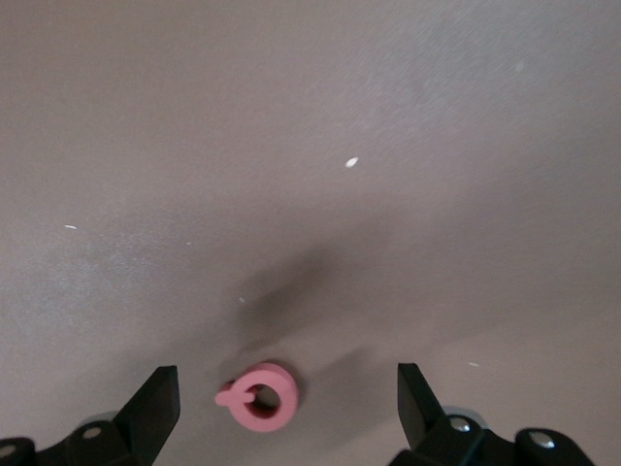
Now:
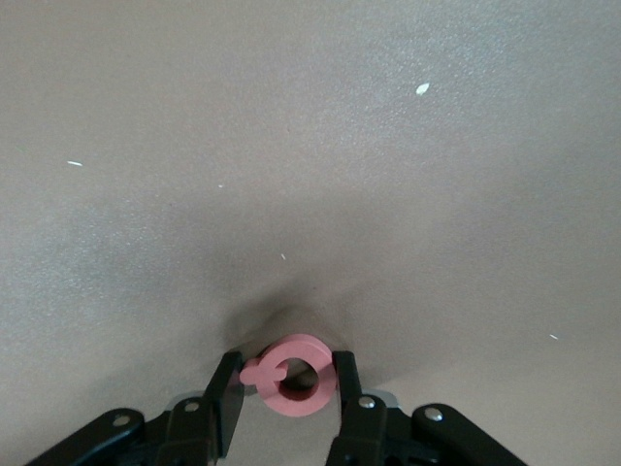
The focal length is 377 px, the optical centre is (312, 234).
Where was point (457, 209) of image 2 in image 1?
[385, 259]
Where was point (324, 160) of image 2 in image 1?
[272, 222]
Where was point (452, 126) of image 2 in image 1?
[378, 192]
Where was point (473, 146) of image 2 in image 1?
[396, 208]
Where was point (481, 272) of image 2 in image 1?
[408, 311]
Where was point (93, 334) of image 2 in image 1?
[88, 364]
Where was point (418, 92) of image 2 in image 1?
[348, 165]
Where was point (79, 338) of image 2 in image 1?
[76, 367]
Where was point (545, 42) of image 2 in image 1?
[452, 122]
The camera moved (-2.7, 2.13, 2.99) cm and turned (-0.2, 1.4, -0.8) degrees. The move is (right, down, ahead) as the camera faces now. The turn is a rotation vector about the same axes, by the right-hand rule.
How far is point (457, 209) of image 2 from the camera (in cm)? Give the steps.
In image 1: (385, 259)
Lens distortion: small
Without the rotation = (385, 259) rotated by (0.2, -1.4, 0.8) degrees = (375, 259)
Disparity in x = 375 - 457 = -82 px
Pixels from centre = 375 - 312 = 63 px
Depth = (focal length · move right - pixels from centre · move ahead) / disparity = (377 · (-2.7) - 63 · 2.99) / (-82) = (-1017.9 - 188.37) / (-82) = -1206.27 / (-82) = 14.7 cm
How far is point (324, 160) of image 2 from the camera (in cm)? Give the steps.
In image 1: (272, 222)
Lens distortion: small
Without the rotation = (272, 222) rotated by (0.2, -1.4, 0.8) degrees = (263, 220)
Disparity in x = 263 - 324 = -61 px
Pixels from centre = 263 - 312 = -49 px
Depth = (focal length · move right - pixels from centre · move ahead) / disparity = (377 · (-2.7) - (-49) · 2.99) / (-61) = (-1017.9 - (-146.51)) / (-61) = -871.39 / (-61) = 14.3 cm
